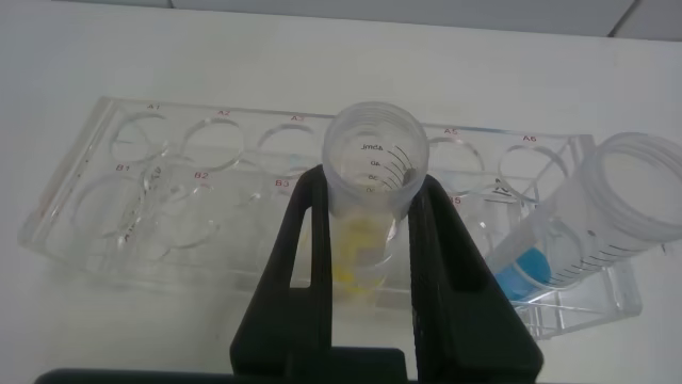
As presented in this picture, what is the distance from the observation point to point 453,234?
9.1cm

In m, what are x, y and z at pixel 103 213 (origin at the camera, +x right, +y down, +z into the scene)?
(-0.151, 0.012, 0.220)

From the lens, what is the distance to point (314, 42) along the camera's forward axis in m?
0.301

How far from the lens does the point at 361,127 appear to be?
4.29 inches

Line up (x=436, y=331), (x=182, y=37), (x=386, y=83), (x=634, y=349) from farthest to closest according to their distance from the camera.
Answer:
(x=182, y=37), (x=386, y=83), (x=634, y=349), (x=436, y=331)

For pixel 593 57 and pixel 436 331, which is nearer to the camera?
pixel 436 331

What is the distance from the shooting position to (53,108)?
0.264 meters

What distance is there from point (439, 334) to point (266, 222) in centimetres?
15.4

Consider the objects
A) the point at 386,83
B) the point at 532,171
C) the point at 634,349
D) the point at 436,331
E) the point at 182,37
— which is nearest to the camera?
the point at 436,331

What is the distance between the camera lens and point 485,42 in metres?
0.299

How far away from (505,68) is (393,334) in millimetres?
231

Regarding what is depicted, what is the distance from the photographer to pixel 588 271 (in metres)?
0.115

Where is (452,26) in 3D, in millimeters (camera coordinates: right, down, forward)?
(103, -153, 310)

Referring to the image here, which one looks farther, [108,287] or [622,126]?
[622,126]

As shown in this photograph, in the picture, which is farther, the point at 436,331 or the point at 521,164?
the point at 521,164

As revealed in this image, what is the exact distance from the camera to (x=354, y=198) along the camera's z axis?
102 millimetres

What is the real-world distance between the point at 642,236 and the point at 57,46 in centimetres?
41.2

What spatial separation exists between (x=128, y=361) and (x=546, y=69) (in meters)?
0.355

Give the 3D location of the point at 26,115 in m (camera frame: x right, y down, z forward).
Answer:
(-0.238, -0.061, 0.261)

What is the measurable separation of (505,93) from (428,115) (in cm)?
6.6

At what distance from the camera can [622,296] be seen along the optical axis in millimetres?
193

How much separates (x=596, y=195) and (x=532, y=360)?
55 mm

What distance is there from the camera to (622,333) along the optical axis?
18.4 cm
